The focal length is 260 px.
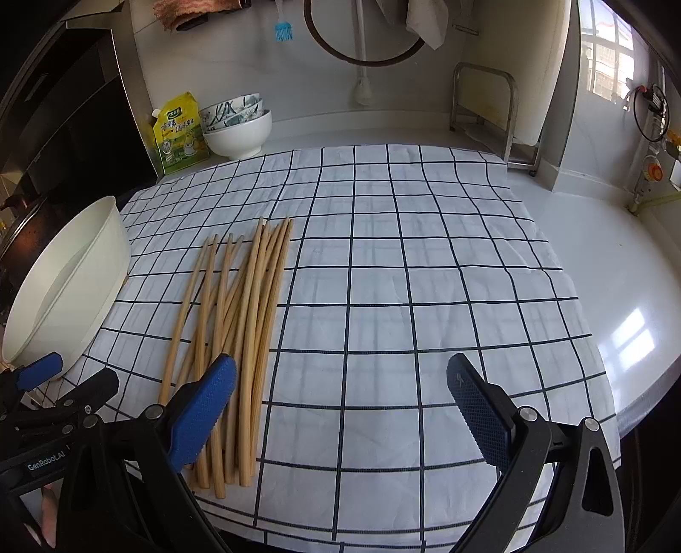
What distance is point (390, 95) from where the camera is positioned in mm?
419

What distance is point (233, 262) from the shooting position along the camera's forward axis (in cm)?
23.5

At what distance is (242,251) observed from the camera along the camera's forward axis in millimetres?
245

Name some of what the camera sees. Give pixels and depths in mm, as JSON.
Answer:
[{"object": "metal rack", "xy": [490, 111], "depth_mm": 309}]

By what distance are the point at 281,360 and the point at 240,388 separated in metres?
0.04

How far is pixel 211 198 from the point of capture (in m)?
0.33

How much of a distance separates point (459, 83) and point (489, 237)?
0.40 metres

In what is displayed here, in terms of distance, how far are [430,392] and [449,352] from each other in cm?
3.2

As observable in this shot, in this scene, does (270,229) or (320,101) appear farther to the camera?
(320,101)

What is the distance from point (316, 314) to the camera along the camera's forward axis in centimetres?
19.3

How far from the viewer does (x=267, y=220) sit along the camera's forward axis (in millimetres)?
273

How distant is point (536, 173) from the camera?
1.054 ft

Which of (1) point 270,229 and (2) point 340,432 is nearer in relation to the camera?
(2) point 340,432

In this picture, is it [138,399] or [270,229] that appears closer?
[138,399]

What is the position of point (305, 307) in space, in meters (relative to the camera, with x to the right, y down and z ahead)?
(-0.028, 0.013, 0.198)

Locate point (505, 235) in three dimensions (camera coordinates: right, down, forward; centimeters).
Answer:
(17.0, -5.8, 22.9)

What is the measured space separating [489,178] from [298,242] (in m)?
0.28

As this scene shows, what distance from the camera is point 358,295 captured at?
201mm
